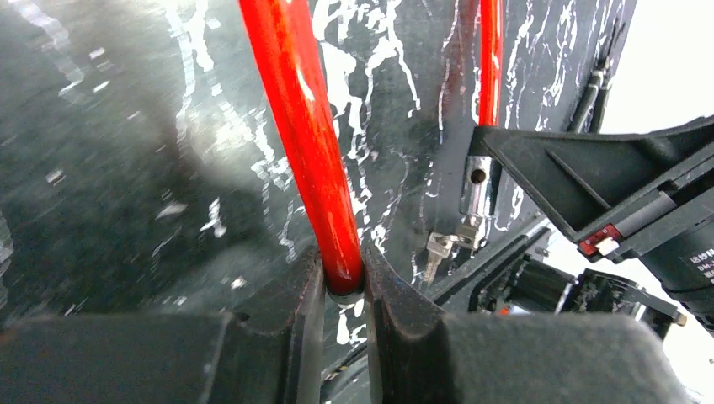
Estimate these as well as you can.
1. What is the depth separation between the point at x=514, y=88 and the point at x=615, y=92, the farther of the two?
23.9cm
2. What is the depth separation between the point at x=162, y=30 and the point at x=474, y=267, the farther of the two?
25.7cm
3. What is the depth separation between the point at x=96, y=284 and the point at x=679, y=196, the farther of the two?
6.2cm
